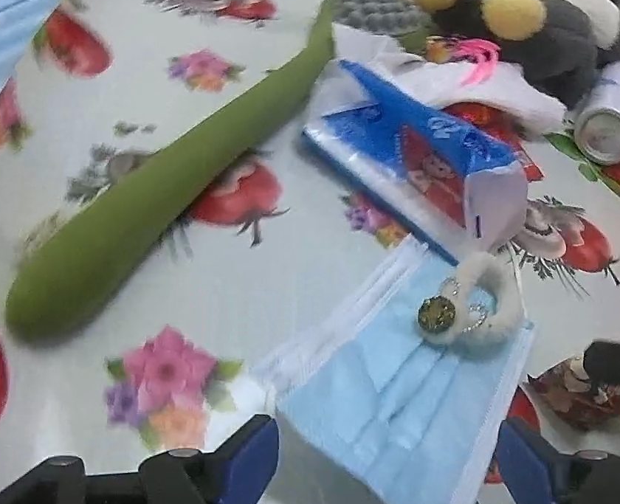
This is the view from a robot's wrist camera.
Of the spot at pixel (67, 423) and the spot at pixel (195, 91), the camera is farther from the spot at pixel (195, 91).
